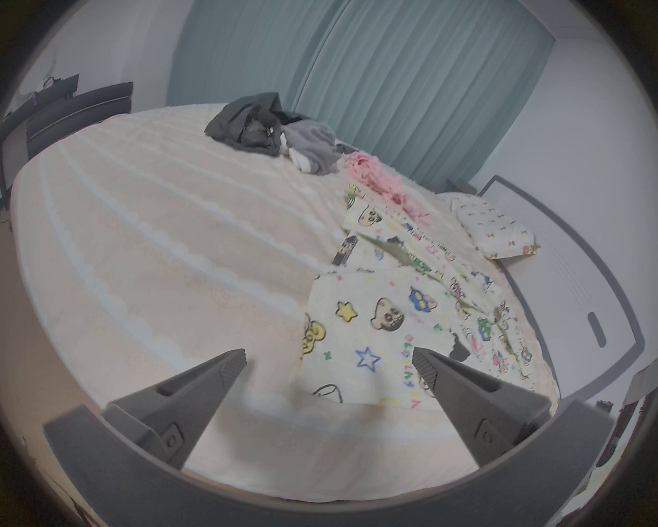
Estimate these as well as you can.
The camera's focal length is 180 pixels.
Looking at this photo, what's the depth of pixel (415, 387), in cm? A rough figure will do. Write numbers in words.
Answer:
Fourteen centimetres.
I'd like the distance from the camera to pixel (486, 258). Give it in cm. A rough figure will do. Write numbers in words.
Answer:
Sixty-eight centimetres.
From where this photo was taken, how far away is pixel (252, 290), in cm? A rough figure will do. Write numbers in words.
Answer:
Fifteen centimetres.
